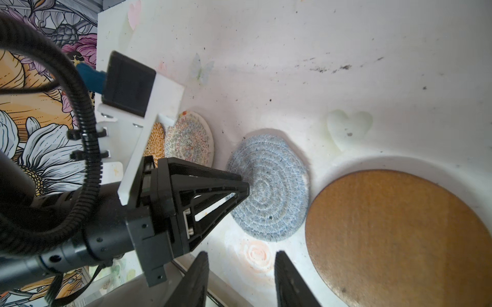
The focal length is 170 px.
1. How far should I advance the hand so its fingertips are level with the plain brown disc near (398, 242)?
2.3 centimeters
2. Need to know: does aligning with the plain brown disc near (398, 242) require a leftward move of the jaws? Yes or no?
No
